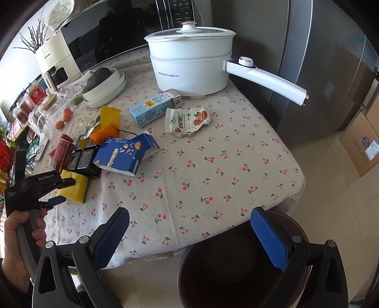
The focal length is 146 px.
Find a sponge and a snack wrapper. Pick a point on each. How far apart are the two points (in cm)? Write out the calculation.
Sponge: at (76, 189), depth ~ 22.8 cm
Snack wrapper: at (187, 120), depth ~ 30.6 cm
Difference in the image plane ~ 27.0 cm
Depth difference = 30.6 - 22.8 = 7.8 cm
Distance = sqrt(difference in the image plane**2 + depth difference**2) = sqrt(27.0**2 + 7.8**2) = 28.1 cm
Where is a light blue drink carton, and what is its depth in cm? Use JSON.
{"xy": [154, 107], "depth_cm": 29.5}
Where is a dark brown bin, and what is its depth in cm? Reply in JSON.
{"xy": [225, 267], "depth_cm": 39.5}
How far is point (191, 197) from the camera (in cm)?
22.5
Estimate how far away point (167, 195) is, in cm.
22.9
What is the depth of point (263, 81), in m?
0.254
